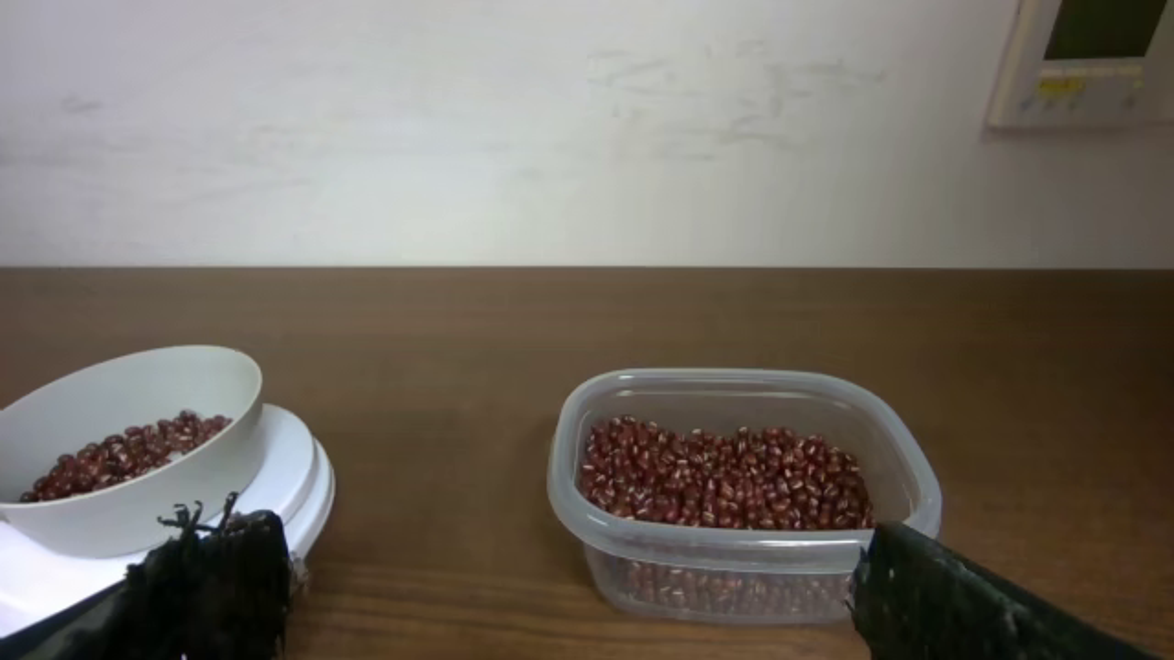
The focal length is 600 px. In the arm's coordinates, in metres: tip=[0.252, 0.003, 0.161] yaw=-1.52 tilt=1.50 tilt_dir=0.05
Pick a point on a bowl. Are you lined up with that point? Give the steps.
Bowl: at (132, 391)
Where the gripper would land, going straight down: below the picture
Offset right in the picture ≈ -0.251 m
Offset up in the picture ≈ 0.201 m
Picture right, in the arm's axes = (cos(yaw), sin(yaw)) = (cos(-1.52), sin(-1.52)) = (0.051, -0.999)
Picture up, in the arm's axes = (-sin(yaw), cos(yaw)) = (0.999, 0.051)
Move = offset right * picture right + offset up * picture up = -0.251 * (0.051, -0.999) + 0.201 * (0.999, 0.051) = (0.188, 0.261) m
New position = tip + move = (0.252, 0.003) + (0.188, 0.261) = (0.440, 0.264) m
Length of the move = sqrt(0.188^2 + 0.261^2) = 0.322 m
Lined up (within 0.02 m)? 0.322 >= 0.02, so no
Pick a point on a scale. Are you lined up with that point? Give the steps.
Scale: at (46, 578)
Where the gripper would land, going straight down: below the picture
Offset right in the picture ≈ -0.238 m
Offset up in the picture ≈ 0.106 m
Picture right, in the arm's axes = (cos(yaw), sin(yaw)) = (cos(-1.52), sin(-1.52)) = (0.051, -0.999)
Picture up, in the arm's axes = (-sin(yaw), cos(yaw)) = (0.999, 0.051)
Move = offset right * picture right + offset up * picture up = -0.238 * (0.051, -0.999) + 0.106 * (0.999, 0.051) = (0.094, 0.243) m
New position = tip + move = (0.252, 0.003) + (0.094, 0.243) = (0.346, 0.246) m
Length of the move = sqrt(0.094^2 + 0.243^2) = 0.261 m
Lined up (within 0.02 m)? 0.261 >= 0.02, so no
